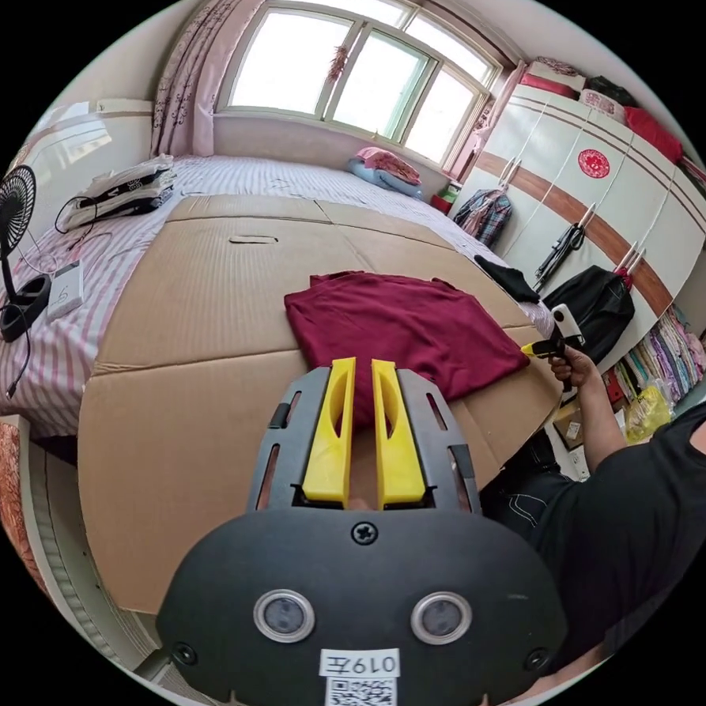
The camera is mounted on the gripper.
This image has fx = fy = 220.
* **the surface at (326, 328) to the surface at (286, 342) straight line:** 79 millimetres
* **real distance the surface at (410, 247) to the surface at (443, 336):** 644 millimetres
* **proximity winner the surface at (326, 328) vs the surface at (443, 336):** The surface at (326, 328)
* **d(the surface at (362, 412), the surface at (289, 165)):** 2828 millimetres
